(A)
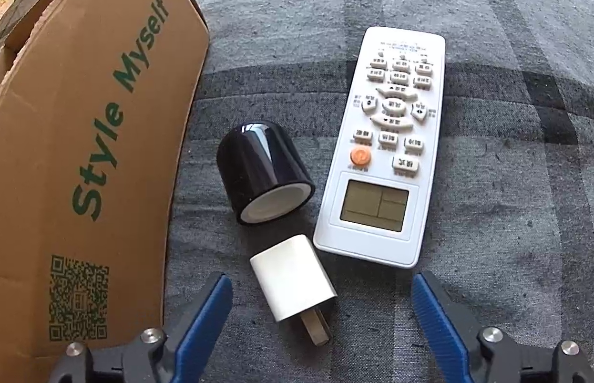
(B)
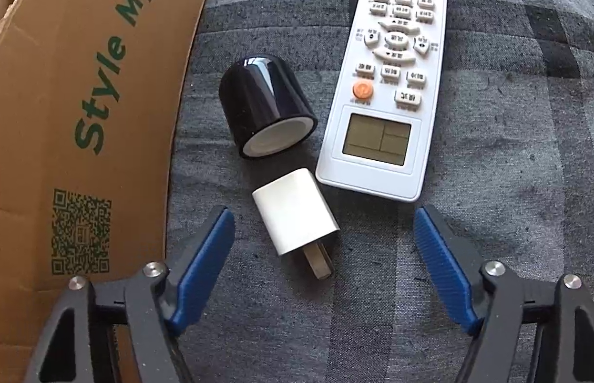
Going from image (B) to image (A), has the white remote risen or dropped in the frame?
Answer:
dropped
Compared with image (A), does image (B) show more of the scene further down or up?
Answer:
down
